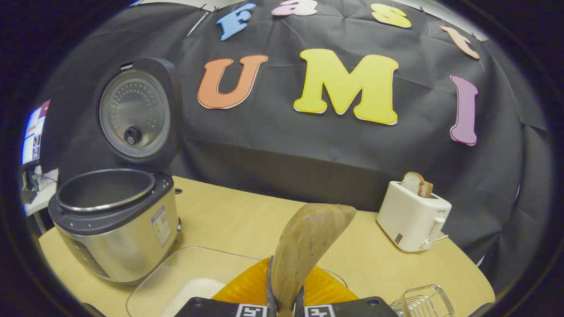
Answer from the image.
Of the white toaster at [413, 215] and the wooden spoon at [307, 245], the one with the larger depth is the white toaster.
The estimated depth of the table at [239, 219] from the camera is 17.2 inches.
The range from the camera to the spot at pixel [253, 302] is 2.5 inches.
The spot at pixel [421, 111] is at a depth of 18.9 inches.
Of the spot at pixel [206, 112] and the spot at pixel [325, 104], the one sitting further away is the spot at pixel [206, 112].
The depth of the spot at pixel [378, 114] is 21.4 inches.
The distance from the wooden spoon at [307, 245] to the white toaster at [413, 215] is 16.2 inches.
Of the two, the spot at pixel [275, 227] and the spot at pixel [233, 177], the farther is the spot at pixel [233, 177].
